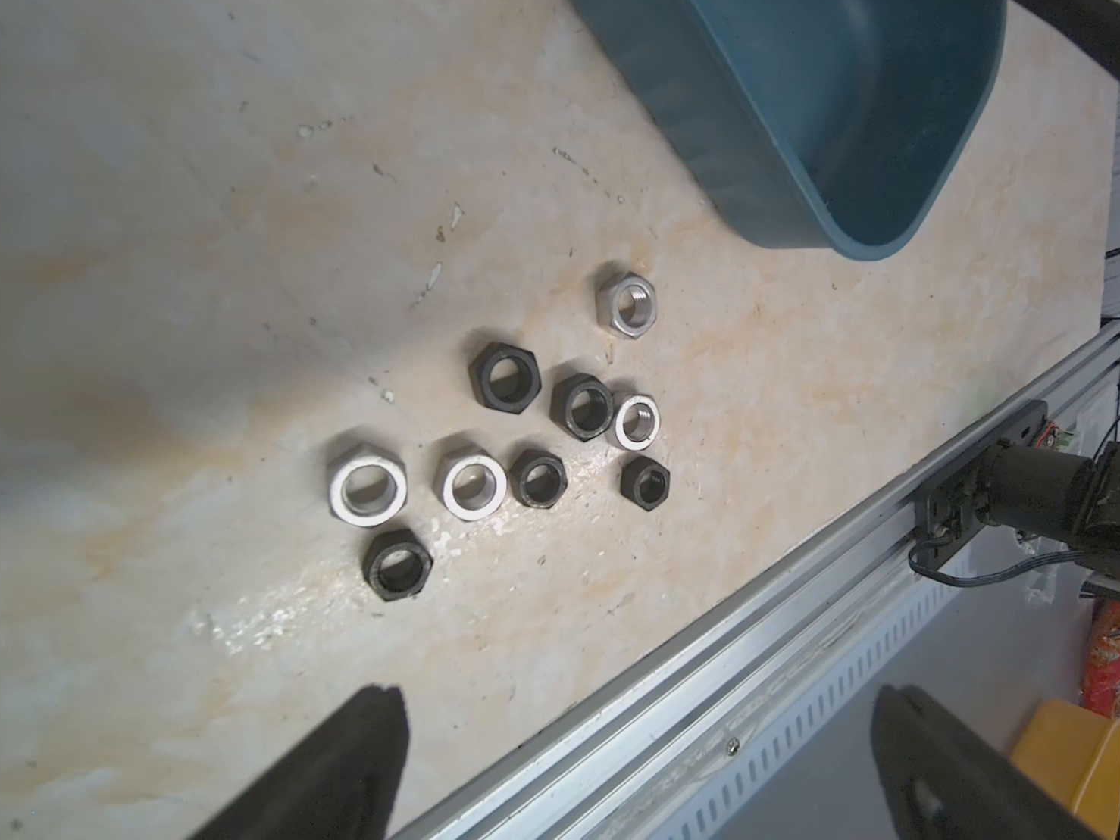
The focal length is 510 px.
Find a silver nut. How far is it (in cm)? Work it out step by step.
Position in the image: (630, 298)
Endpoints: (606, 327), (650, 283)
Size in the image = √((650 − 606)² + (327 − 283)²) = 62 px
Real size ≈ 2.7 cm
Depth = focal length × real size / size in the image = 510 × 2.7 / 62 = 22.2 cm
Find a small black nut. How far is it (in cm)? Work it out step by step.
Position in the image: (397, 557)
Endpoints: (374, 538), (418, 592)
Size in the image = √((418 − 374)² + (592 − 538)²) = 70 px
Real size ≈ 2.4 cm
Depth = focal length × real size / size in the image = 510 × 2.4 / 70 = 17.5 cm
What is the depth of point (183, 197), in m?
0.143
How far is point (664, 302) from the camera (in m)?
0.236
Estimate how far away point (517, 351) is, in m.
0.189
